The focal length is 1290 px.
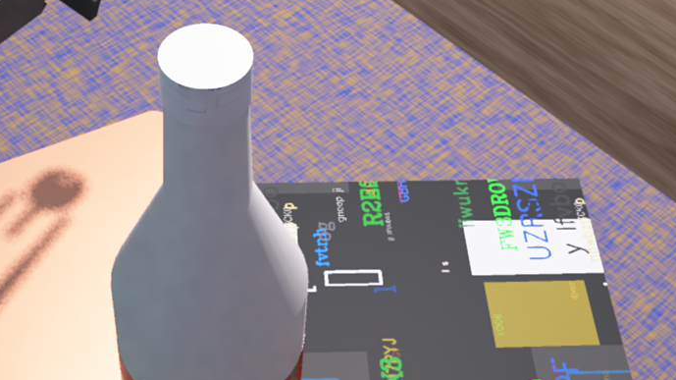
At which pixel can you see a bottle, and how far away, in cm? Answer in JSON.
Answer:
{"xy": [209, 274], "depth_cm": 45.4}

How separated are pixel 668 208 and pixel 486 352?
0.170m

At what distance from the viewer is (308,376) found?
67.4 centimetres

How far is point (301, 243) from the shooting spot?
0.733m

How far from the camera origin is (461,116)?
82.5 cm

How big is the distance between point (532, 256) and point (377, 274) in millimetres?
91

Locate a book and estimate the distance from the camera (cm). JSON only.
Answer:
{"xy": [452, 301], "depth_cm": 71.2}

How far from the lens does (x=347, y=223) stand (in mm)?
745

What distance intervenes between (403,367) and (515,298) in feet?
0.265

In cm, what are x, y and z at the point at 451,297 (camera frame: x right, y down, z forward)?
(6.3, 5.9, 71.4)

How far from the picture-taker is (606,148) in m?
1.060

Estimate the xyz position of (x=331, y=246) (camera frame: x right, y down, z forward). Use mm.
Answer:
(-4, 32, 733)

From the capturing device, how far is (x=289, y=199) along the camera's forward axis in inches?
29.69

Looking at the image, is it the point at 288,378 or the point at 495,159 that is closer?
the point at 288,378

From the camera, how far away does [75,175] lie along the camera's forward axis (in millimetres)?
771

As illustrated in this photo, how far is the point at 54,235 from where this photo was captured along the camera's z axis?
2.426ft

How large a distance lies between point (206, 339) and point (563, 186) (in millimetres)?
365
